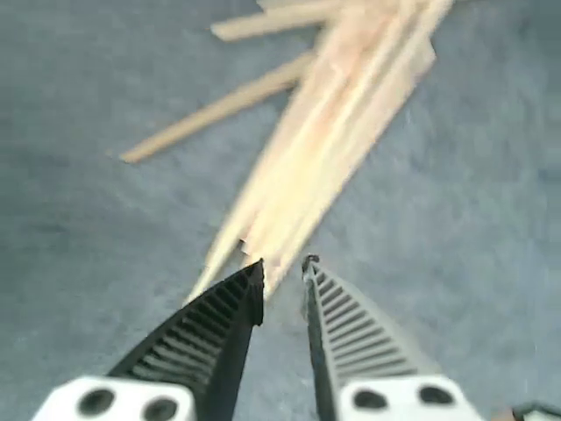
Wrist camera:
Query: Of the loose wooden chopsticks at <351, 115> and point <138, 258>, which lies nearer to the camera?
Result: The loose wooden chopsticks at <351, 115> sits closer.
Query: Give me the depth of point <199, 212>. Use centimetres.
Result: It's 24.4 cm away.
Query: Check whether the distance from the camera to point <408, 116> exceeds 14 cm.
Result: Yes
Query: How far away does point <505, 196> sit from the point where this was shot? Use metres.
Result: That's 0.218 m.
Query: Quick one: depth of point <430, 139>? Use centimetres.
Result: Close to 21.5 cm.
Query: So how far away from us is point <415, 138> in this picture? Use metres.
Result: 0.216 m, roughly.
